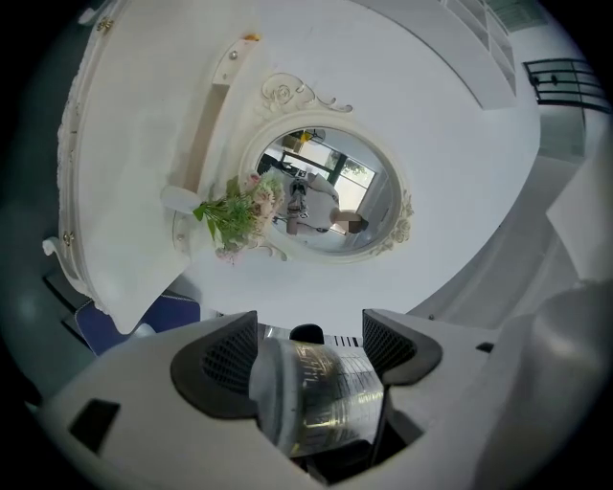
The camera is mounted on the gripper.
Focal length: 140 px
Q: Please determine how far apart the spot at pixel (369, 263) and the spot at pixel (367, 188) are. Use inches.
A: 12.7
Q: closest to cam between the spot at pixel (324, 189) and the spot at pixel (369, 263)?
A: spot at pixel (324, 189)
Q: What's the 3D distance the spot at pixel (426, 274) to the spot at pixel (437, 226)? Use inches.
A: 12.3
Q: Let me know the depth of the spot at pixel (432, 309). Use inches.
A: 117.3
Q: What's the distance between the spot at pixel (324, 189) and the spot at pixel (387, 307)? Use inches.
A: 32.1
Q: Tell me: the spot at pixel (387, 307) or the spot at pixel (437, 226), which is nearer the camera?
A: spot at pixel (437, 226)
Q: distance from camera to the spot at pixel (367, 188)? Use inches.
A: 19.9
